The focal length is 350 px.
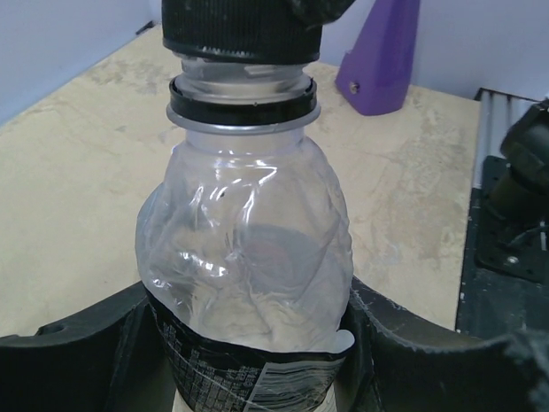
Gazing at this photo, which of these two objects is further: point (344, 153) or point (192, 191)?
point (344, 153)

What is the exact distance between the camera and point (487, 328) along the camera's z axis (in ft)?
1.13

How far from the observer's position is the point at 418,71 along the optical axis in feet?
2.13

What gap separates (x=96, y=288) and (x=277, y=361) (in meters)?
0.36

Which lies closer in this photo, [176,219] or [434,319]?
[176,219]

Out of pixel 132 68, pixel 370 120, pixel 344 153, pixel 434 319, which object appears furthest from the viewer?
pixel 132 68

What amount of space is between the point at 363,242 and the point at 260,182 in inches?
14.42

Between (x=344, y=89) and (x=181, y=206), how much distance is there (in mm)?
589

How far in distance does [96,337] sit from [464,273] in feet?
1.35

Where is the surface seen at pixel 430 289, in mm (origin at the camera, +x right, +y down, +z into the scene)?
(173, 92, 377)

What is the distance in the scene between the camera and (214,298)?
0.07 metres

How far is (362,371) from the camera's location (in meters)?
0.08

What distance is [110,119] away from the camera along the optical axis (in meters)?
0.56

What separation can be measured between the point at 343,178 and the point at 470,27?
13.96 inches

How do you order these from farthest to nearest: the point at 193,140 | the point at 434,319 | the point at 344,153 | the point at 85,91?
the point at 85,91 → the point at 344,153 → the point at 434,319 → the point at 193,140

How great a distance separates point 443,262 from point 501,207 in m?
0.10

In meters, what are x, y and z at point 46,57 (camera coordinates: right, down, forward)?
(-0.407, -0.265, 0.613)

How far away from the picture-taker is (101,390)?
0.219ft

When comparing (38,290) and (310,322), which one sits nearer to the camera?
(310,322)

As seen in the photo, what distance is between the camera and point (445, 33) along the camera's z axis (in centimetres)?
58.7

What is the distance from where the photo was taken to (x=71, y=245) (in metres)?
0.41

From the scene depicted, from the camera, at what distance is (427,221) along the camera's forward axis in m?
0.44

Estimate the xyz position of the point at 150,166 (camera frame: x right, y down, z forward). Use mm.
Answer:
(-178, -57, 493)
